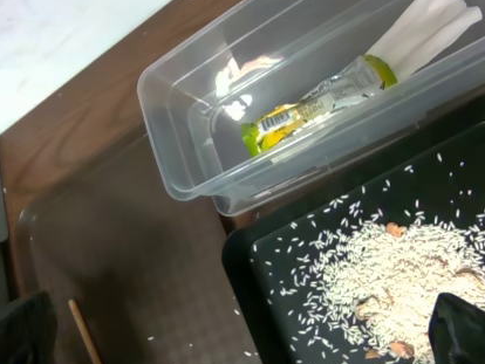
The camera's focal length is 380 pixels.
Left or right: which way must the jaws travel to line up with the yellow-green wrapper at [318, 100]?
Confirmed: right.

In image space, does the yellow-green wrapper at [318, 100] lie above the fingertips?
Yes.

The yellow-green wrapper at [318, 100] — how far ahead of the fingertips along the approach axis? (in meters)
The yellow-green wrapper at [318, 100]: 0.250 m.

